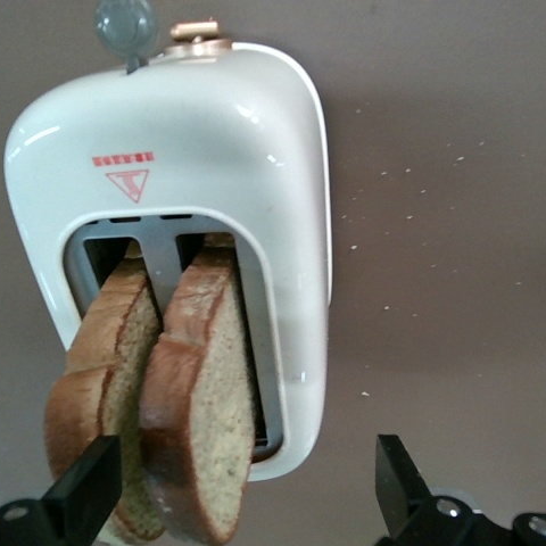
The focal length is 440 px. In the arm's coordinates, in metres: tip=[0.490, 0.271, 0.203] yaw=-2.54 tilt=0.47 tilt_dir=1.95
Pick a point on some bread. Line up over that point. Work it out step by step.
Bread: at (197, 415)
Going straight down, the gripper lands at: (266, 359)
Error right in the image ≈ -0.018 m
Error up in the image ≈ 0.017 m (as if seen from straight overhead; perspective puts the point's pixel below the landing spot)
Image right, in the arm's axes = (cos(yaw), sin(yaw)) = (cos(-2.54), sin(-2.54)) = (-0.824, -0.566)
Image up, in the arm's axes = (-sin(yaw), cos(yaw)) = (0.566, -0.824)
Move = error right · image right + error up · image up = -0.018 · (-0.824, -0.566) + 0.017 · (0.566, -0.824) = (0.024, -0.004) m
Target = tip + move = (0.490, 0.271) + (0.024, -0.004) = (0.514, 0.267) m
Length of the move = √(0.024² + (-0.004)²) = 0.024 m
Lined up to begin with (within 0.02 m)? 0.024 ≥ 0.02, so no
